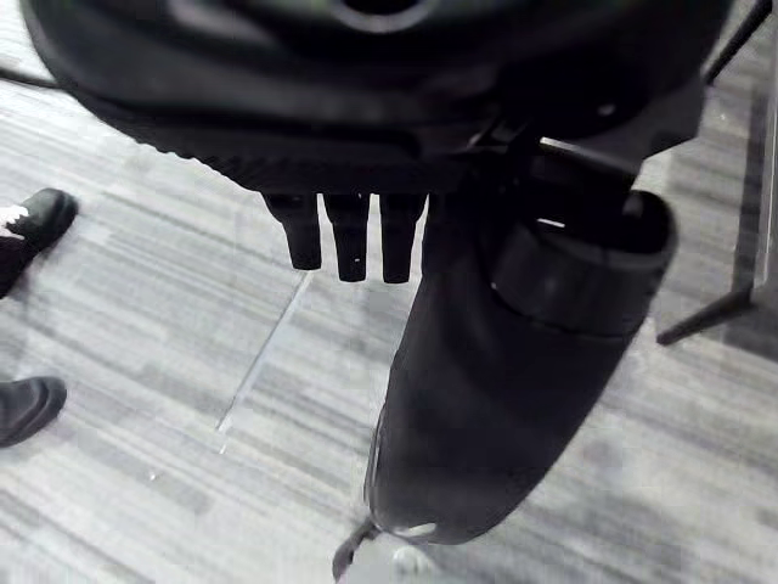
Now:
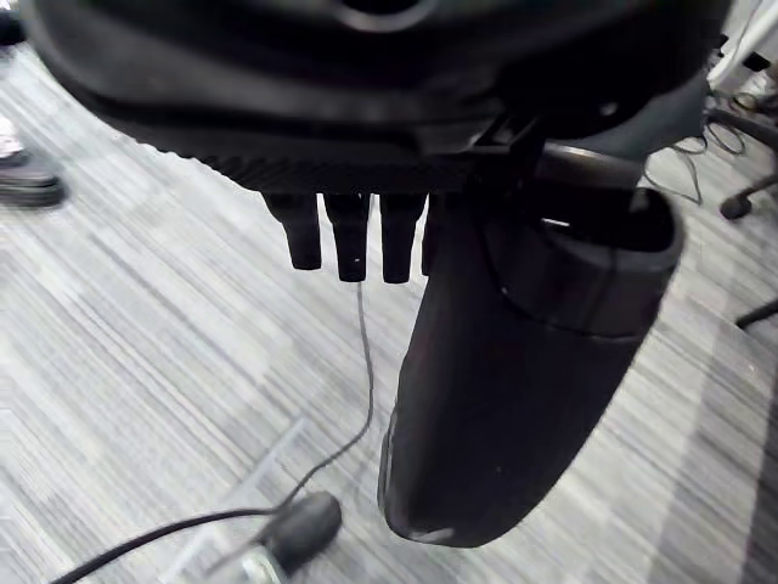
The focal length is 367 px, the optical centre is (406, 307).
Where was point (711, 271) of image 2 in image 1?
hidden
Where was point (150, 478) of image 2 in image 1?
[197, 325]
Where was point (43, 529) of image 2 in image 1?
[127, 378]
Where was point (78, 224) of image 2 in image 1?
[74, 165]
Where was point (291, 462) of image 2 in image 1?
[304, 290]
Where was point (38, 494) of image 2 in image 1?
[115, 357]
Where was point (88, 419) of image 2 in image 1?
[135, 298]
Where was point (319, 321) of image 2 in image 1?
hidden
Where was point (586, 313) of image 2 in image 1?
on the gripper
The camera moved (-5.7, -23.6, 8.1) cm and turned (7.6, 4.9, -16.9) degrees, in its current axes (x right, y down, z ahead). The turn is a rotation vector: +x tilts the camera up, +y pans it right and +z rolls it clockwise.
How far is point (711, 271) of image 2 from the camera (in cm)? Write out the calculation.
In image 1: hidden, so can't triangulate
Depth by eye: about 99.7 cm
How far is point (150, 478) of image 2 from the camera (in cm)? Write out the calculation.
In image 1: (197, 325)
Lens distortion: small
With the camera's turn undone = (197, 325) rotated by (-7.6, -4.9, 16.9) degrees = (149, 305)
Parallax in y = 305 - 478 = -173 px
Pixels from centre = 305 - 307 = -2 px
Depth = (focal length * move down - pixels from centre * move ahead) / parallax = (367 * (-23.6) - (-2) * 8.1) / (-173) = (-8661.2 - (-16.2)) / (-173) = -8645 / (-173) = 50.0 cm
